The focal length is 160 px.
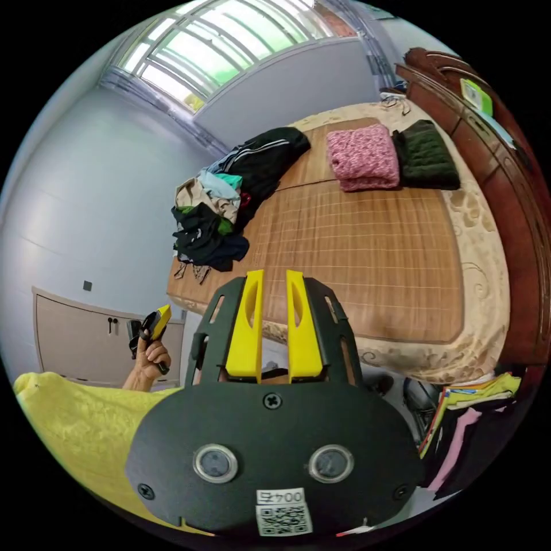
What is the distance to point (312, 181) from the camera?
0.930m

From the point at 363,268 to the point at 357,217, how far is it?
28.1 cm

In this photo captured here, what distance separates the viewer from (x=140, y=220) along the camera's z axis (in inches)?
72.95

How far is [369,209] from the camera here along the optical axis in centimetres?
70.4

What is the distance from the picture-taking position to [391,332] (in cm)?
54.5

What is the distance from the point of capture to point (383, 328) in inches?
22.39

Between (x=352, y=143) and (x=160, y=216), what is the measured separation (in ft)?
9.067

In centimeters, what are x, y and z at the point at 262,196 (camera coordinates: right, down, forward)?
(-10.3, -61.6, 109.3)

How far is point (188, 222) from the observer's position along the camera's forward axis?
111.3cm

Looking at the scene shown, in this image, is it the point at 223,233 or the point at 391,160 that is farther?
the point at 223,233

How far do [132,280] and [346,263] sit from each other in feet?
9.107

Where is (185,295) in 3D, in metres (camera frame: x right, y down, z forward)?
(-0.934, 0.165, 1.478)

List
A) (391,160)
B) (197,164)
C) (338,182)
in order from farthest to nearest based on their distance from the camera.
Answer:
(197,164) > (338,182) > (391,160)

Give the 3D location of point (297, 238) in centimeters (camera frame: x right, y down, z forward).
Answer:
(12.2, -23.4, 90.1)

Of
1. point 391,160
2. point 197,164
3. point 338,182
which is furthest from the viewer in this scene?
point 197,164

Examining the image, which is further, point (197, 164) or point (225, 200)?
point (197, 164)

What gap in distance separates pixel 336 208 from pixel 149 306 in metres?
2.842

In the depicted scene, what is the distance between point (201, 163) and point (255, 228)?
268.6 centimetres

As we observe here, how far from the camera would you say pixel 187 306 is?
4.822 ft

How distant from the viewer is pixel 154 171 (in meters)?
1.835

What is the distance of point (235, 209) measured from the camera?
41.99 inches

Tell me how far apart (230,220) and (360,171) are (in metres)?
0.892

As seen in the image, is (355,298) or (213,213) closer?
(355,298)
